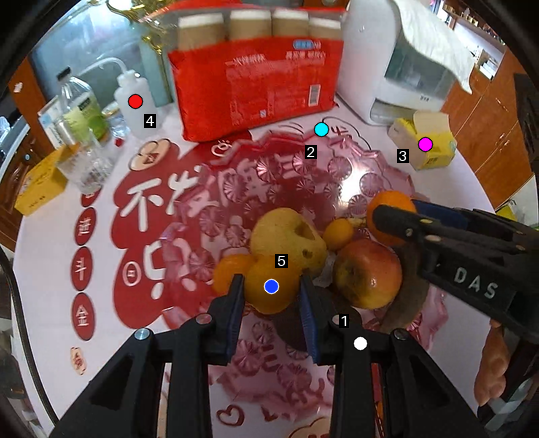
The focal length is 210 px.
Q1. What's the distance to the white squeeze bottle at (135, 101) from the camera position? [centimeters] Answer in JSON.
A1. {"estimate_cm": 23.7}

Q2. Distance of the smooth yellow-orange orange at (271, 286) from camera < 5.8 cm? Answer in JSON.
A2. {"estimate": false}

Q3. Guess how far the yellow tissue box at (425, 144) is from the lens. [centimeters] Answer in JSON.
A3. {"estimate_cm": 26.3}

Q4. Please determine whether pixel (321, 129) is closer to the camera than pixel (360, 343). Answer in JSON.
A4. {"estimate": false}

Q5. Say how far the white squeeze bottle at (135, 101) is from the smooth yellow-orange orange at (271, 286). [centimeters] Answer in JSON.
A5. {"estimate_cm": 34.7}

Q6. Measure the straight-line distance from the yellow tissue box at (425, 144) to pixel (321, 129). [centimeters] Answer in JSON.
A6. {"estimate_cm": 19.3}

